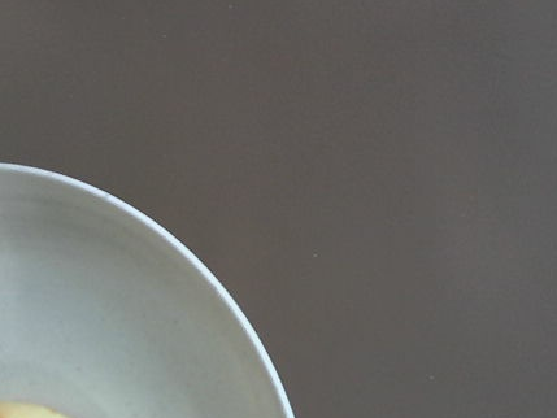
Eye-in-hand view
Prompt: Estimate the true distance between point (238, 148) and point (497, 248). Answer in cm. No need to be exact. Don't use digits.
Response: fifteen centimetres

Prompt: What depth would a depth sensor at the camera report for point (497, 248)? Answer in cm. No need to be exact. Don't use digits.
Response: thirty-one centimetres

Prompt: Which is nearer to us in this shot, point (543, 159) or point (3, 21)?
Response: point (543, 159)

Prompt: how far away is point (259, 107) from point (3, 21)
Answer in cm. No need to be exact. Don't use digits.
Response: eighteen centimetres

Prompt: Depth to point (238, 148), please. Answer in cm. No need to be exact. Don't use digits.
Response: thirty-three centimetres

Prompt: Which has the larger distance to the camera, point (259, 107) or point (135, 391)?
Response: point (259, 107)

